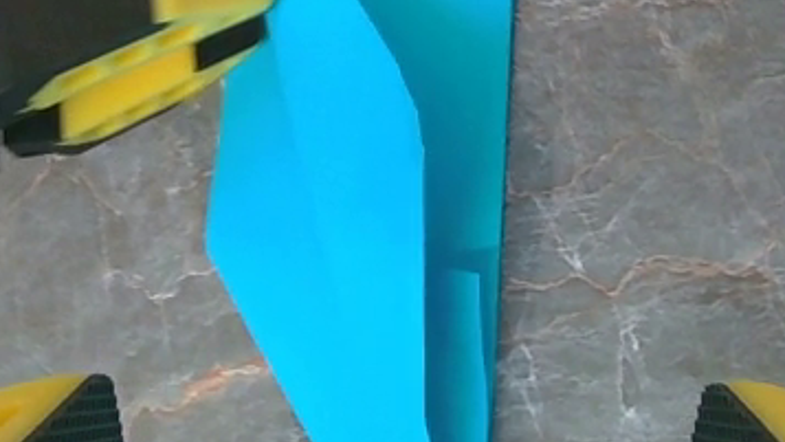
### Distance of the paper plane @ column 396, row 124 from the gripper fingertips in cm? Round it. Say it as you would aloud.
ten centimetres

